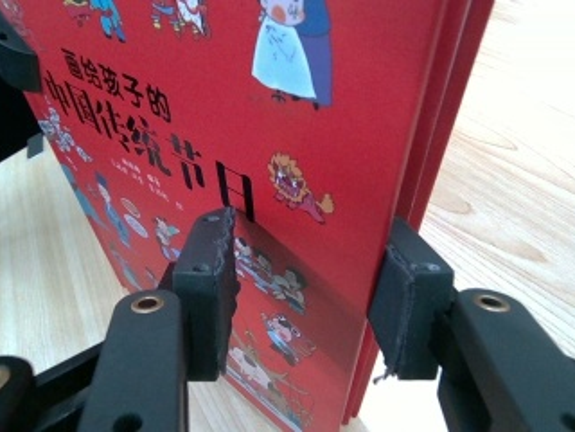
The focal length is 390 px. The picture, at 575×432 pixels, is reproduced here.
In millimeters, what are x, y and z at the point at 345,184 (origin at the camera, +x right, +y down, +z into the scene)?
(11, -6, 74)

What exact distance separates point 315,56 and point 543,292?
223 mm

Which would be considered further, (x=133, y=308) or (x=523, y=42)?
(x=523, y=42)

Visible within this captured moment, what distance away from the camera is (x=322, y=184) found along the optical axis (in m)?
0.078

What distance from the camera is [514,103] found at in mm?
317

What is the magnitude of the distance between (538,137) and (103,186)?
0.965ft

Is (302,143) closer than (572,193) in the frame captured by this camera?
Yes

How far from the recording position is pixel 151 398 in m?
0.048

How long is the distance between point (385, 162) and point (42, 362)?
1.006ft

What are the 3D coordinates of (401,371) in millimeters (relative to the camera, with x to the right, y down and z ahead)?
(23, 31, 79)

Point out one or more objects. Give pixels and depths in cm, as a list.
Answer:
- cover (243, 108): 8.0 cm

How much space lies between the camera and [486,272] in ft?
0.785

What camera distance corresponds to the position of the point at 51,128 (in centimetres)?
19.7

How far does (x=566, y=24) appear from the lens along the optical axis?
0.362 m

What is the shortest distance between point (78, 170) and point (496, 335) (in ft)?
0.682

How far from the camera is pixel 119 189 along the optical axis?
0.590 feet

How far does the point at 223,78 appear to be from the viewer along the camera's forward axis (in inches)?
3.11

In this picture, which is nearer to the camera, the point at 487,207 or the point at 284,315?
the point at 284,315
